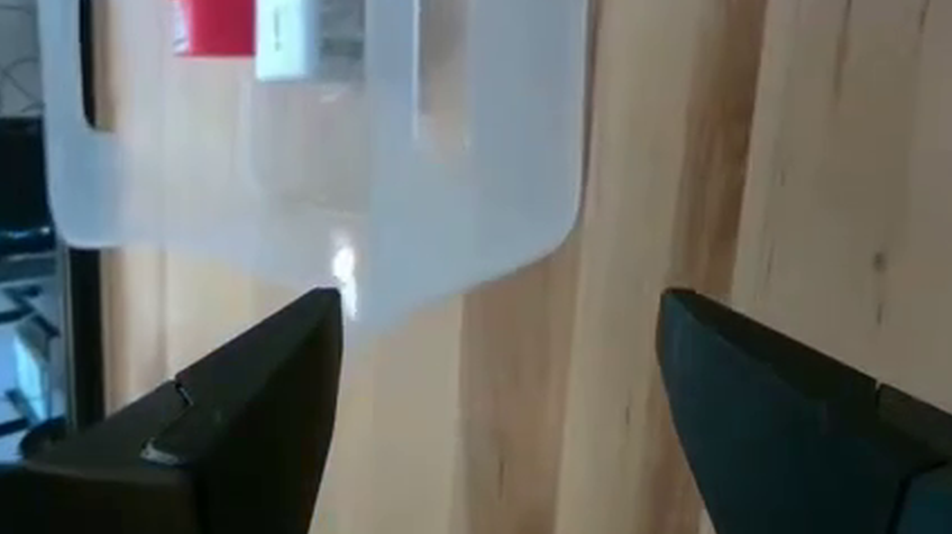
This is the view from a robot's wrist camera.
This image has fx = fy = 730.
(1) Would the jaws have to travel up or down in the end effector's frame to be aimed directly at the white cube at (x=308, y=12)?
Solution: The gripper should go up.
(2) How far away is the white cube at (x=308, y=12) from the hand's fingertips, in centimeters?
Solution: The gap is 15.6 cm.
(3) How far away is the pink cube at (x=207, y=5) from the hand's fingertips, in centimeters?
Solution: The gap is 21.8 cm.
